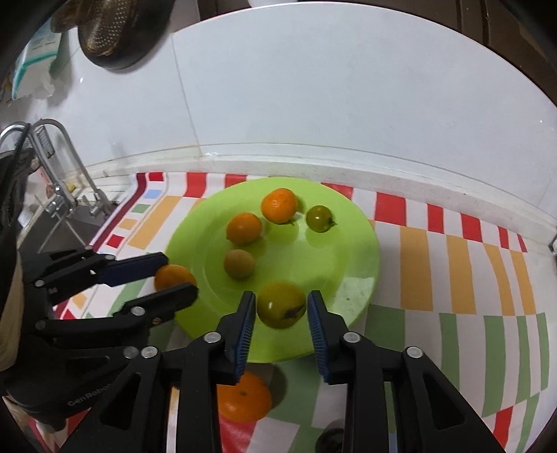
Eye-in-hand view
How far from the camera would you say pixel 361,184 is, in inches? 10.0 in
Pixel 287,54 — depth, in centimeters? 16.6 cm
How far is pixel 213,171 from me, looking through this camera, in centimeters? 29.9 cm
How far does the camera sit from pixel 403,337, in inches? 6.0 in
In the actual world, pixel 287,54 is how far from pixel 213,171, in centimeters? 19.6 cm
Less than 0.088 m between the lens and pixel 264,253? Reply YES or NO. NO
